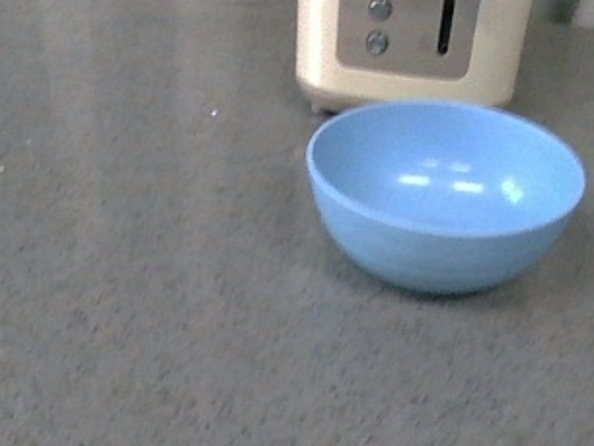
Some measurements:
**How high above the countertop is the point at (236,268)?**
0.0 centimeters

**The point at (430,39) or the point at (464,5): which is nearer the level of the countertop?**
The point at (430,39)

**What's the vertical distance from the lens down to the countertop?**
22.8 centimeters

